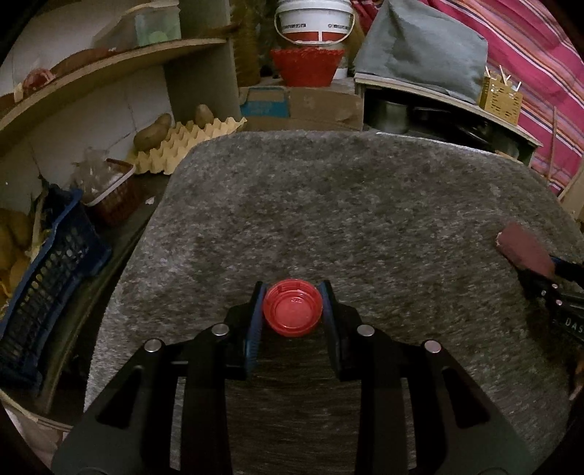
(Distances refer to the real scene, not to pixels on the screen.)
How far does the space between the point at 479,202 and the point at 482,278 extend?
12.2cm

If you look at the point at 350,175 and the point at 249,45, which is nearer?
the point at 350,175

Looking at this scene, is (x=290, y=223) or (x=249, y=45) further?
(x=249, y=45)

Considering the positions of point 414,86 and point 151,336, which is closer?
point 151,336

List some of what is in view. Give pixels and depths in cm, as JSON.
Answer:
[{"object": "round red bottle cap", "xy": [293, 308], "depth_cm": 10.3}, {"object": "grey rug", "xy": [365, 219], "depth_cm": 19.0}]

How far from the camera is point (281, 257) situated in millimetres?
165

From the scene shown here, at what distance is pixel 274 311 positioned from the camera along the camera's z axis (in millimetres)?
101

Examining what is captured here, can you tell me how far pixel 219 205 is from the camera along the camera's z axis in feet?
0.687

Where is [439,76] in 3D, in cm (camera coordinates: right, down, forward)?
(49.9, -52.9, 49.7)

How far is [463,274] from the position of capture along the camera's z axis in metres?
0.143

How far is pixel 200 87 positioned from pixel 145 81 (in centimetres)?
18.3

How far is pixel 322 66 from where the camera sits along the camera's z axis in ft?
1.709

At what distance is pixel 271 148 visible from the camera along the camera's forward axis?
27.5 cm

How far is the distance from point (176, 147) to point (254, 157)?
1.158 feet

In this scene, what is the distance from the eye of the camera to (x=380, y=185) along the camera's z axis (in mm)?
223

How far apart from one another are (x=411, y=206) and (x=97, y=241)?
43.9 centimetres

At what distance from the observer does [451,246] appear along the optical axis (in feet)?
0.534

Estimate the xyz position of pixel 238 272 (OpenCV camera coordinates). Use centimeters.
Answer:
(-3.8, 2.8, 15.7)
